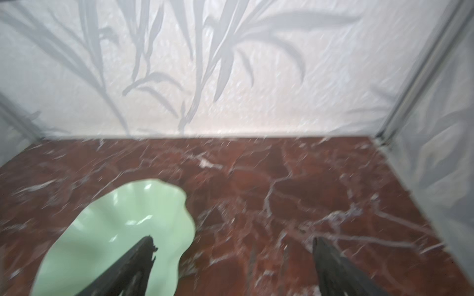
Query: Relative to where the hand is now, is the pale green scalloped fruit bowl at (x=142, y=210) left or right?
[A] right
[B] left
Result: B
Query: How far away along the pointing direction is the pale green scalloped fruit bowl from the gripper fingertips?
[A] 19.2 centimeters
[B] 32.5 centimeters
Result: A
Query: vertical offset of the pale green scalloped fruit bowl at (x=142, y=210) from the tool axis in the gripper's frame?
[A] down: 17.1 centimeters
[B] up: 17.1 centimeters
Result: A
